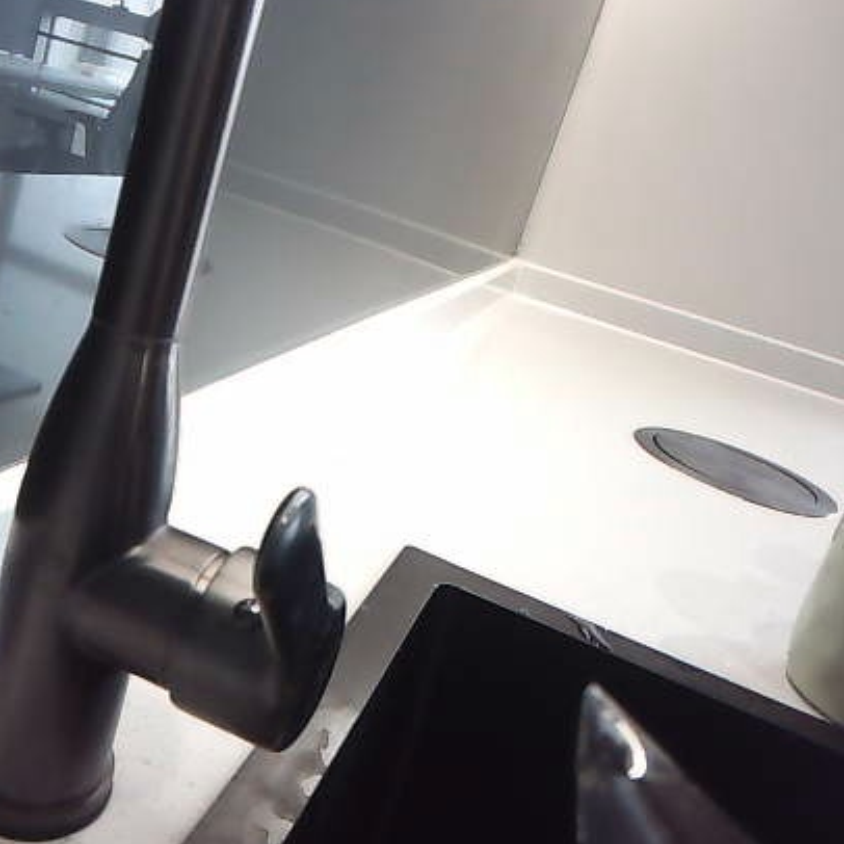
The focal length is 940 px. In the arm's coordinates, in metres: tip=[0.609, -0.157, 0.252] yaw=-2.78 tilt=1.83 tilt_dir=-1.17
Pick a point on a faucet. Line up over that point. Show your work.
Faucet: pixel (146, 352)
Where the gripper would land: below the picture
Gap right in the picture ≈ -0.029 m
Gap up in the picture ≈ 0.147 m
Picture right, in the arm's axes = (cos(yaw), sin(yaw)) = (cos(-2.78), sin(-2.78)) = (-0.935, -0.354)
Picture up, in the arm's axes = (-sin(yaw), cos(yaw)) = (0.354, -0.935)
Move = gap right × picture right + gap up × picture up = -0.029 × (-0.935, -0.354) + 0.147 × (0.354, -0.935) = (0.079, -0.127) m
Target = tip + move = (0.609, -0.157) + (0.079, -0.127) = (0.688, -0.284) m
Length of the move = √(0.079² + (-0.127)²) = 0.150 m
Already lined up (within 0.02 m)? 0.150 ≥ 0.02, so no
